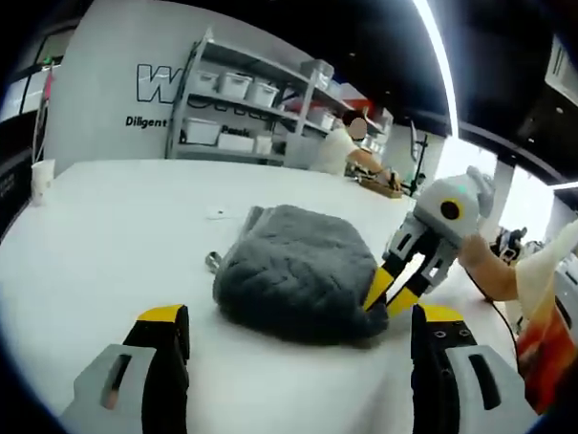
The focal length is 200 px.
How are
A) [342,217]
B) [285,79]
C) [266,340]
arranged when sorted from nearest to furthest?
[266,340] < [342,217] < [285,79]

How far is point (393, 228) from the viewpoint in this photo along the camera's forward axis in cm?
55.6

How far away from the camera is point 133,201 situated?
319 mm

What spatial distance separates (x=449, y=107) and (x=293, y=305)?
161.52 inches

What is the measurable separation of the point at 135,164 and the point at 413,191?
2.443m

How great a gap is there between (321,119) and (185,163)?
2711 millimetres

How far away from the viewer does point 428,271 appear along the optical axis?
0.571 feet

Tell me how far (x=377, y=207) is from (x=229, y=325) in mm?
777

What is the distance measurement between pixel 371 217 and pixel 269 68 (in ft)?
7.812

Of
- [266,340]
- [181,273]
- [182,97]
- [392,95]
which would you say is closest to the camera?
[266,340]

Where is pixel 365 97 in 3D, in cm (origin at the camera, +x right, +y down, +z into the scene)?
(186.8, -300.8, 415.4)

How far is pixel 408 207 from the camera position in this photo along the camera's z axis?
1056 millimetres

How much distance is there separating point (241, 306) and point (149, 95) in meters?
2.609

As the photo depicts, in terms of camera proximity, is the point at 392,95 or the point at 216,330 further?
the point at 392,95

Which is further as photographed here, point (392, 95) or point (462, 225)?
point (392, 95)

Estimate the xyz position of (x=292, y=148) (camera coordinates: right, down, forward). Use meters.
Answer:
(0.031, -0.628, 1.793)

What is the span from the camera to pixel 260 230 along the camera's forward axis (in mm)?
249

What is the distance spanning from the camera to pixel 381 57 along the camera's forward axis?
2.246 metres

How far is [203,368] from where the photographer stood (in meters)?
0.108

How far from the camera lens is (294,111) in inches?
111.84

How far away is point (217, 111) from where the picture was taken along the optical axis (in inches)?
89.95

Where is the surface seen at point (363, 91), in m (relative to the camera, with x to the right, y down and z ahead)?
(1.695, -2.940, 3.826)
